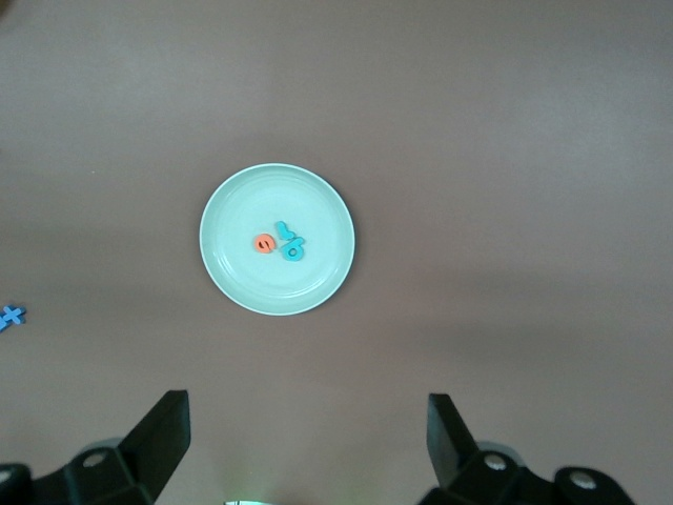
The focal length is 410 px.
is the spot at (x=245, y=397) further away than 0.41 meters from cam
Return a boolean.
True
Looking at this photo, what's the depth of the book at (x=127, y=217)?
I'd need a view that shows the book, and this one doesn't.
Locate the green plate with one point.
(x=237, y=210)
